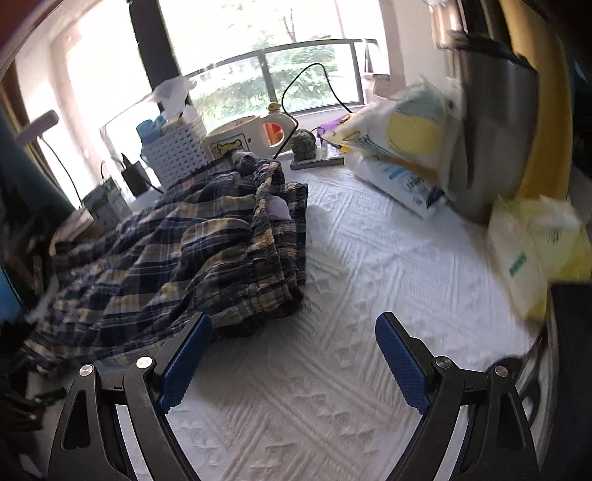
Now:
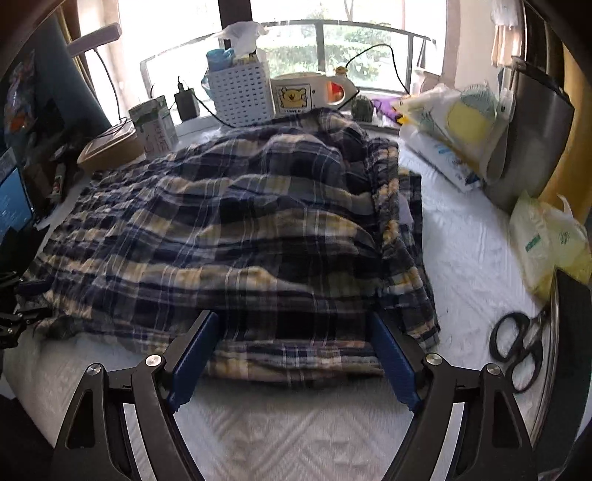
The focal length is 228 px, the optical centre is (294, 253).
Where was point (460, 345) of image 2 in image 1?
hidden
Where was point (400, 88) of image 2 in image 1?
[354, 98]
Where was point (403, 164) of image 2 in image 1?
[352, 203]
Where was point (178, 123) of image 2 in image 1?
[132, 200]
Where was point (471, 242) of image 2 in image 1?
[440, 285]
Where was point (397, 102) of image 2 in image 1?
[333, 131]
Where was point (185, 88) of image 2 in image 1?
[132, 162]
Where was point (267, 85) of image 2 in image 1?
[203, 145]
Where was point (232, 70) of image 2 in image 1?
[164, 139]
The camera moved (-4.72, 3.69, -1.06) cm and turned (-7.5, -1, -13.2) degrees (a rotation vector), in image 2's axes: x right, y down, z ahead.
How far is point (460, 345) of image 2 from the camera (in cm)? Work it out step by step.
Match in image 1: hidden, so can't triangulate
Depth ≈ 10.1 cm
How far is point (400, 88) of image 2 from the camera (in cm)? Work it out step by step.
Match in image 1: (354, 98)
Lens distortion: too large to triangulate
Depth ≈ 148.4 cm
